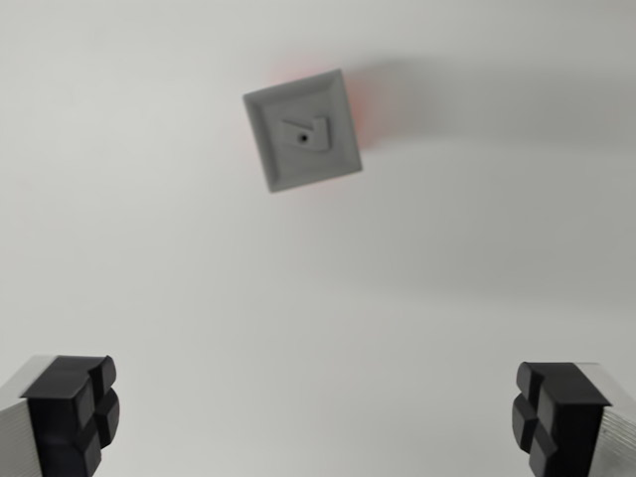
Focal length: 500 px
Relative to the camera, point (x=507, y=71) sits at a depth of 0.362 metres.
The distance from the camera to point (x=45, y=276) is 0.407 metres.
The depth at point (x=273, y=36) is 0.354 metres.
